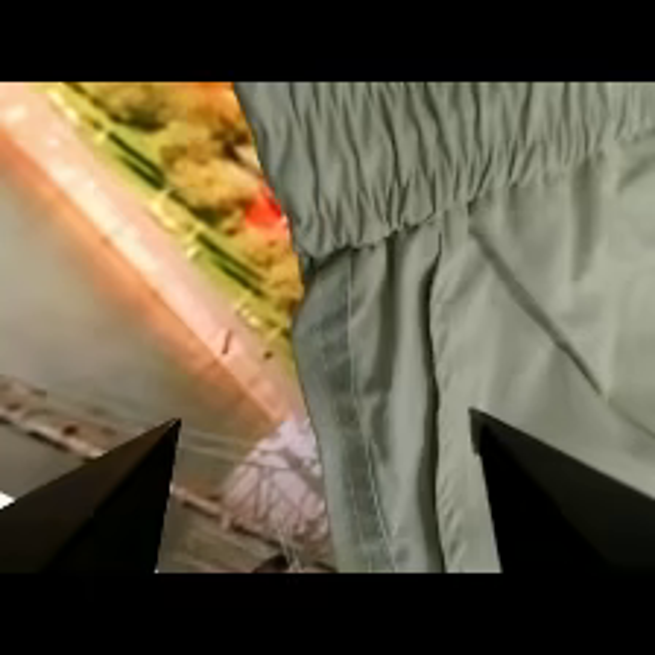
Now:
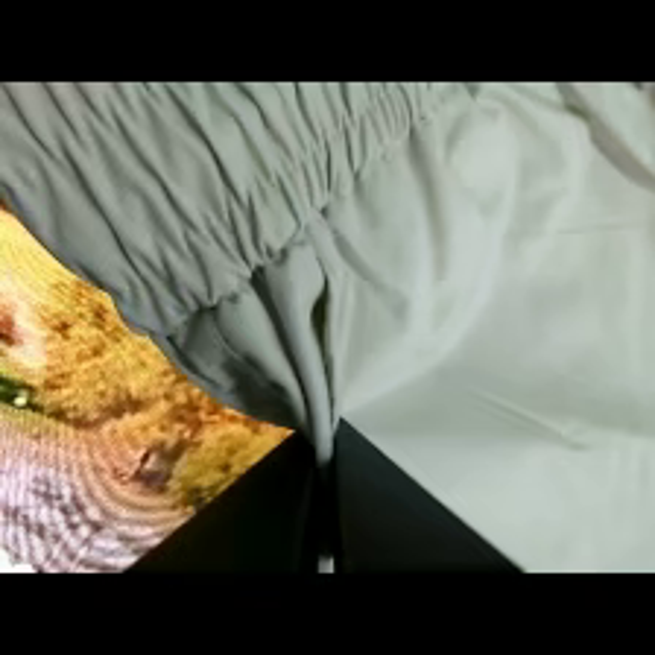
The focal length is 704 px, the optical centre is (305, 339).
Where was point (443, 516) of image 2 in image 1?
on the gripper
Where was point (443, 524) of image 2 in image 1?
on the gripper
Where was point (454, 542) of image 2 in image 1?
on the gripper
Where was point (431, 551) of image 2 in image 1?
on the gripper
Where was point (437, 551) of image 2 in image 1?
on the gripper
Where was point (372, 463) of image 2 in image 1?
on the gripper
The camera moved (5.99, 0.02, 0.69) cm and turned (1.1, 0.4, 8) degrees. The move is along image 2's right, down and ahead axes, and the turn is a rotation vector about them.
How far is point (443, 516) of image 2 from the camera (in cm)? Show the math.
Match in image 1: it moves with the camera, so can't triangulate
Depth ≈ 13.0 cm
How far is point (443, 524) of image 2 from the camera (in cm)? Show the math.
Match in image 1: it moves with the camera, so can't triangulate
Depth ≈ 12.7 cm
